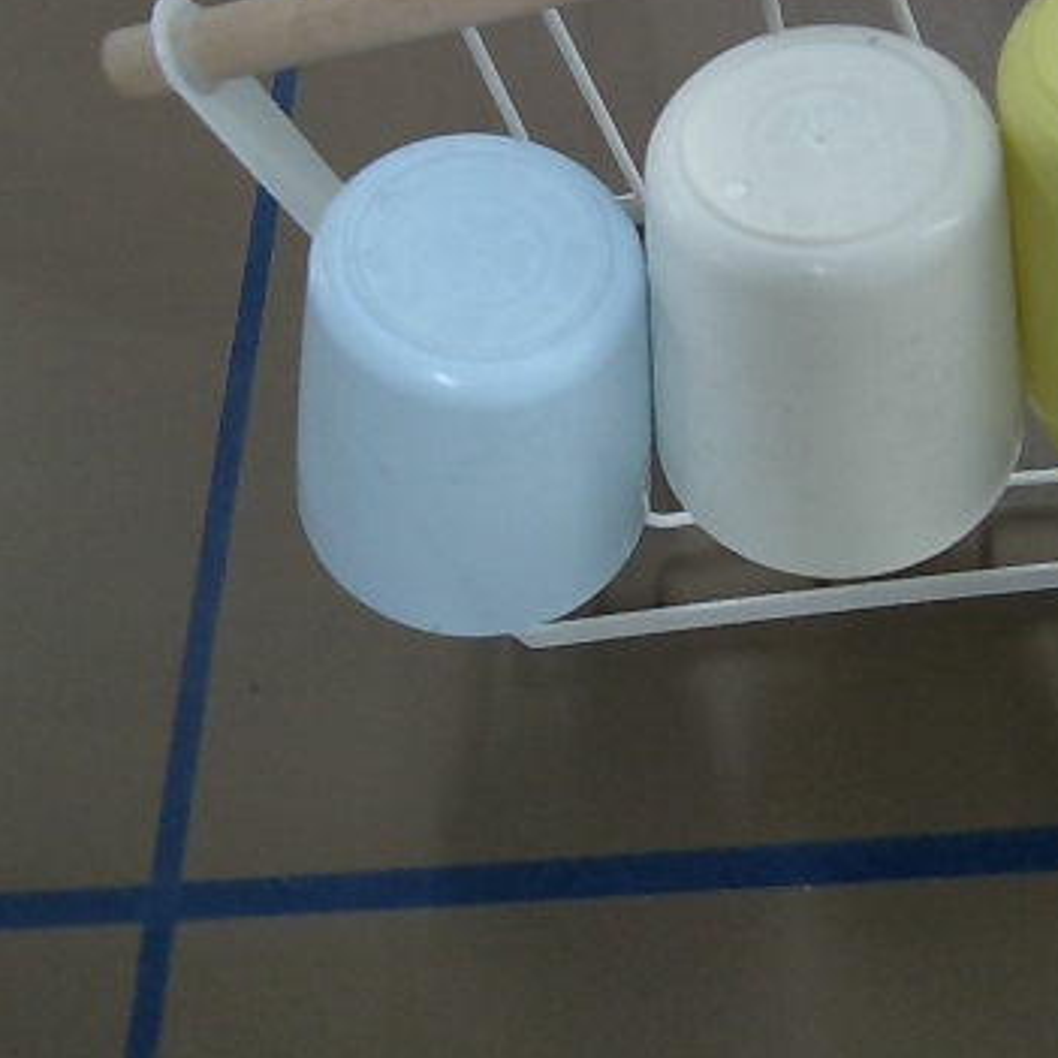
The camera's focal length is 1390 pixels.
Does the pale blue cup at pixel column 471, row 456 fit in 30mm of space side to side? Nope
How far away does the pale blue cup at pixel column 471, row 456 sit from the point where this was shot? 9.2in
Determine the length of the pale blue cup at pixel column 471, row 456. 3.9in
